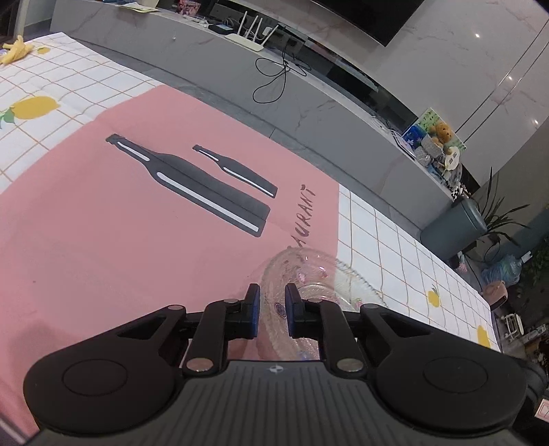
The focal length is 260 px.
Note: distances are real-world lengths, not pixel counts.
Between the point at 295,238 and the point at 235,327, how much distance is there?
0.543ft

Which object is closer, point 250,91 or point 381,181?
point 250,91

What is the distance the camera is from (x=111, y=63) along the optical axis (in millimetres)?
287

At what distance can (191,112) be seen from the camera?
0.977 ft

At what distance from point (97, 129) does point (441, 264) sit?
57.5 cm

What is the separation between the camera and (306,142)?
1.313 metres

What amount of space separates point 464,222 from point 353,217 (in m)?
1.273

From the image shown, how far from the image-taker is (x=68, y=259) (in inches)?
5.24

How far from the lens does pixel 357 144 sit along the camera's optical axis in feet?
4.125

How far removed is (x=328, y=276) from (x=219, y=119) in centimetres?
24.4

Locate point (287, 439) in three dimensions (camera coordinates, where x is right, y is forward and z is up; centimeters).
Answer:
(0.2, 3.6, -4.0)

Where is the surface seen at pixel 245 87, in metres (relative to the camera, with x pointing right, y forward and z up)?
(-0.148, 1.161, 0.720)

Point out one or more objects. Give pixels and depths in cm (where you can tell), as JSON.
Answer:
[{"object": "grey bin", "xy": [456, 226], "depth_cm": 120.9}, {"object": "pink placemat", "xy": [120, 220], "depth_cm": 17.1}, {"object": "clear glass plate", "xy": [319, 274]}, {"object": "yellow banana", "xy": [14, 51]}, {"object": "white checked tablecloth", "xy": [405, 247], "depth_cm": 36.8}]

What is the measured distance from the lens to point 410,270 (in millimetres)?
337

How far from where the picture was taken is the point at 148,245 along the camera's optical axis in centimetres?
17.3

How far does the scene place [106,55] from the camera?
39.39 inches

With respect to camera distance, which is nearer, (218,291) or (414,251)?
(218,291)

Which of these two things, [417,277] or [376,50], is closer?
[417,277]
